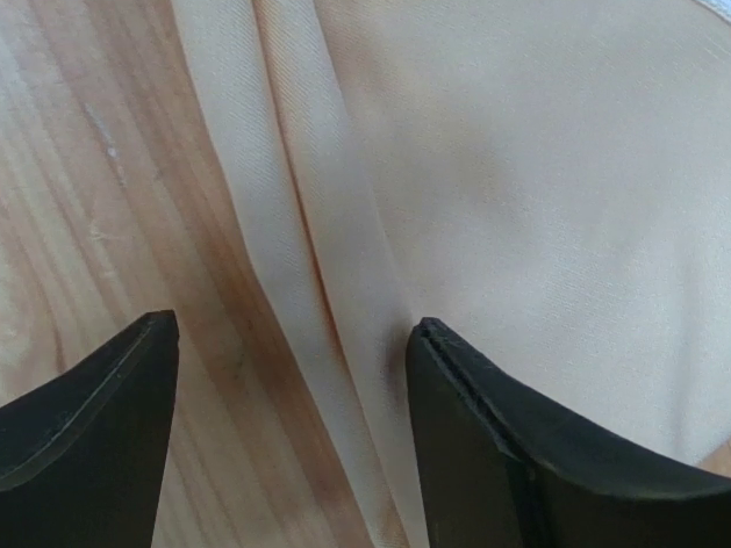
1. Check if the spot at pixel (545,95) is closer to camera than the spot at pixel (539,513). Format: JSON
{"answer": false}
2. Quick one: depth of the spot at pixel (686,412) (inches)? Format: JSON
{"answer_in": 7.8}
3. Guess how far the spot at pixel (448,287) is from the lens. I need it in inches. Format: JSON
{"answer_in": 6.8}
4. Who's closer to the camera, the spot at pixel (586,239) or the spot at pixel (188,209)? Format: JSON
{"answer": "spot at pixel (188,209)"}
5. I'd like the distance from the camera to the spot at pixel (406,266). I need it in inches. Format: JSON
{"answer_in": 6.6}
